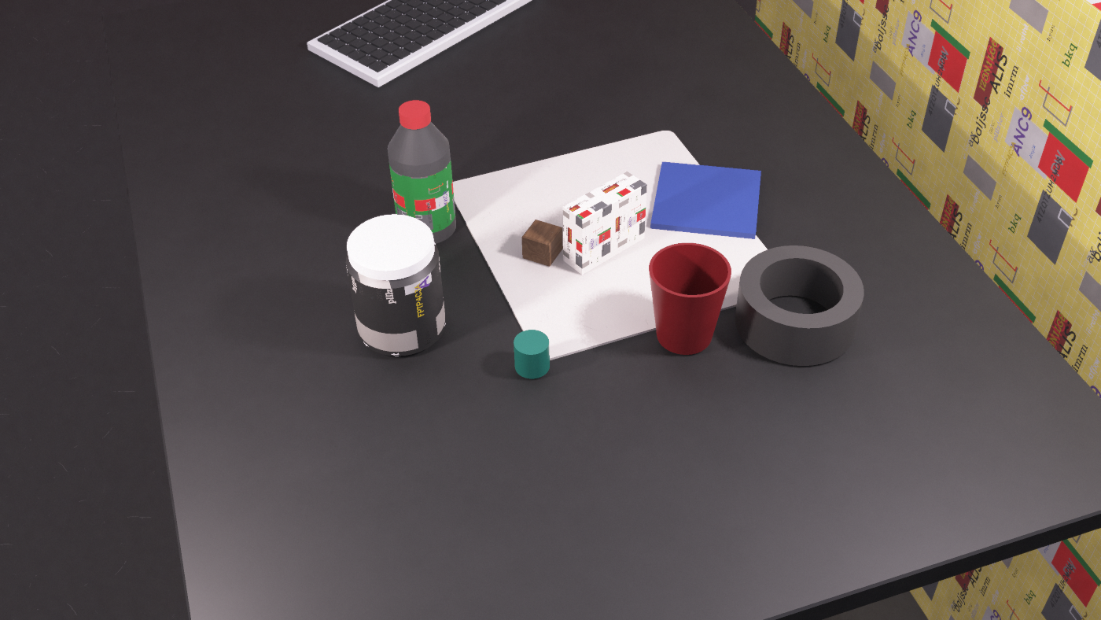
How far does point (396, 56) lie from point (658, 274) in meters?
0.54

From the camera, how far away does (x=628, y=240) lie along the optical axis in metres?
1.21

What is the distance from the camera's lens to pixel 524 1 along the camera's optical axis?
1.57m

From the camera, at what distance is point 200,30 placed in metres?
1.54

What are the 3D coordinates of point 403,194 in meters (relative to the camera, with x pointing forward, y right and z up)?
(1.189, -0.145, 0.114)

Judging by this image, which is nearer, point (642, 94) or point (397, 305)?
point (397, 305)

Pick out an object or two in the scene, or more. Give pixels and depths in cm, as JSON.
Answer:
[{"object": "tile", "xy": [707, 200], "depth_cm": 125.9}, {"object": "box", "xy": [604, 222], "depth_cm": 116.4}]

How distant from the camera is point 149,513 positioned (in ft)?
6.68

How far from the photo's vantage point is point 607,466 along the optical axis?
101.5 cm

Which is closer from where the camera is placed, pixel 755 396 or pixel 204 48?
pixel 755 396

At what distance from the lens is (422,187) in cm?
117.7

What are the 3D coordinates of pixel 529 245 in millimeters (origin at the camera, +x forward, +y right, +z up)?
(1189, -21, 63)

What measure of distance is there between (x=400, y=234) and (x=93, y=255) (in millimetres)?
1673

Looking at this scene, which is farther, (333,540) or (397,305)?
(397,305)

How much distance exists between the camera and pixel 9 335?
235.3 cm

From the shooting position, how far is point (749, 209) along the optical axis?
124.7cm

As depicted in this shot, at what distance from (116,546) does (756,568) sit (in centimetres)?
138.1

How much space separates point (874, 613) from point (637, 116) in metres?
0.94
